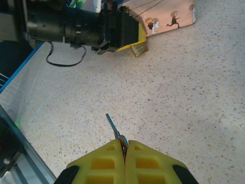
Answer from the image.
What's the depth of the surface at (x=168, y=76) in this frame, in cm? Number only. 25.6
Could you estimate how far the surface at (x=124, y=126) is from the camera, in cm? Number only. 24.6
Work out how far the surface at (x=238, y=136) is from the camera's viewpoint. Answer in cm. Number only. 17.1
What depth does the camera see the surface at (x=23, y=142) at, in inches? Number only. 13.5
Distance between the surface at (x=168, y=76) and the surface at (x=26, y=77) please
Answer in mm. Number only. 495
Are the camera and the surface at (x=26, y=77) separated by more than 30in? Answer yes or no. no
